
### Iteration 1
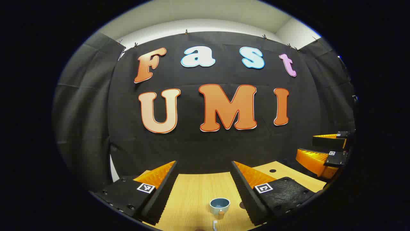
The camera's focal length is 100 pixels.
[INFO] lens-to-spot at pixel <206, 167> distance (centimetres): 62.3
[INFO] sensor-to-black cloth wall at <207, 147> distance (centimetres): 61.9

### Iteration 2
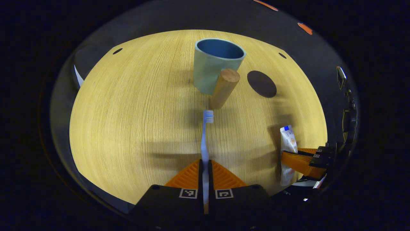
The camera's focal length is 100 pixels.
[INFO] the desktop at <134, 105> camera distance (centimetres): 18.9
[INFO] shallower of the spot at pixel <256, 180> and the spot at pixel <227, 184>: spot at pixel <227, 184>
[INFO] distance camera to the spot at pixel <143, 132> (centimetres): 17.5

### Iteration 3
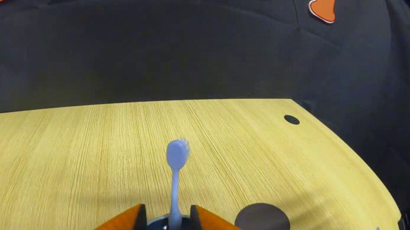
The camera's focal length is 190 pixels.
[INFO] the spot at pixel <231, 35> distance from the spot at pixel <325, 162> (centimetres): 42.2
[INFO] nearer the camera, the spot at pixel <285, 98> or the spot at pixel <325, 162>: spot at pixel <325, 162>

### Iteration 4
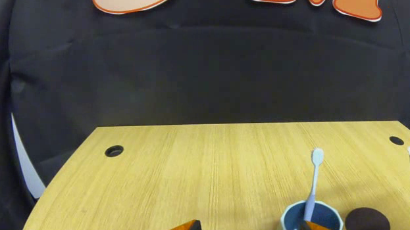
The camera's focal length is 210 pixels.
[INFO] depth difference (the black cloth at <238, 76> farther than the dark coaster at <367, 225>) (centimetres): 27.6
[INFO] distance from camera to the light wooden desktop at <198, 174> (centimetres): 42.2
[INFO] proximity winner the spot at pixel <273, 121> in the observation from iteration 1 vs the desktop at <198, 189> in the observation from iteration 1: desktop at <198, 189> in the observation from iteration 1
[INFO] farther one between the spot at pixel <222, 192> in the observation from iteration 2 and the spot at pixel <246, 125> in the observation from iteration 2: spot at pixel <246, 125> in the observation from iteration 2
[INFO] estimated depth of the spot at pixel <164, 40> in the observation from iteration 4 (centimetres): 47.3
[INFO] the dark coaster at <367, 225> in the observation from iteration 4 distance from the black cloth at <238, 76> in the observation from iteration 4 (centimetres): 47.2
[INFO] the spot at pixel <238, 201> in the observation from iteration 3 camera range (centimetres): 26.9
